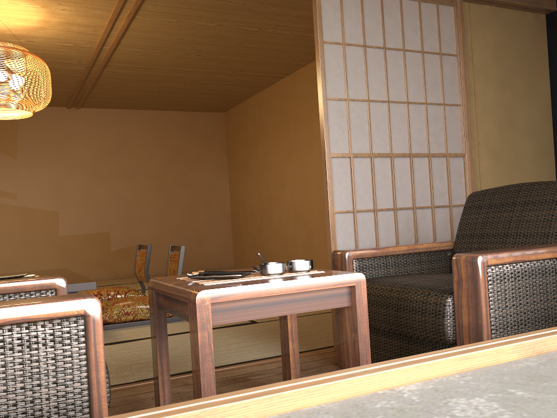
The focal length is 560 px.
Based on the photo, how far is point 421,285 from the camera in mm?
2012

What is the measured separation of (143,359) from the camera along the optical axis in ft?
9.46

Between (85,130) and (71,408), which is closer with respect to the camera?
(71,408)

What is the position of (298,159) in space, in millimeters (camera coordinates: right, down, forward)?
(250, -609, 6863)

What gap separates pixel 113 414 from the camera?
79.8 inches

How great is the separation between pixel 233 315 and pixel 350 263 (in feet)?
3.24

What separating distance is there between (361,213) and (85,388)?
9.40 feet

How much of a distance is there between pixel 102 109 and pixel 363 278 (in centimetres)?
727

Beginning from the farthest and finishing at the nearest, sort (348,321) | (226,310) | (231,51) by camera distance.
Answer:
(231,51)
(348,321)
(226,310)

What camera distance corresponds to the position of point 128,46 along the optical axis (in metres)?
5.55

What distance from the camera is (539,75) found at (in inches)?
145

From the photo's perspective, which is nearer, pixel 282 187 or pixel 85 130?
pixel 282 187

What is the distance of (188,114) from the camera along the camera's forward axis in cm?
876

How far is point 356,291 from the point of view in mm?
1674

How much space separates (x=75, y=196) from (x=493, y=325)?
7173 mm

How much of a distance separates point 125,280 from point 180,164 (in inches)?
78.3

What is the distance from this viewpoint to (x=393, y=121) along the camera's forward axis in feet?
13.9

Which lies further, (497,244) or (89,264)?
(89,264)

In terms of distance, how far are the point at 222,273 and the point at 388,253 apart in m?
0.96

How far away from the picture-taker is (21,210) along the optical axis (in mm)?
7613

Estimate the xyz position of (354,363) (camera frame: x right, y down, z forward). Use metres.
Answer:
(0.23, 0.47, 1.69)

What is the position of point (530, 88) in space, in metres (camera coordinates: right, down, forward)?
(1.63, -0.78, 3.65)

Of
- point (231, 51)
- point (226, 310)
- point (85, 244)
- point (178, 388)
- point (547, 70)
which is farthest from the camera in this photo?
point (85, 244)
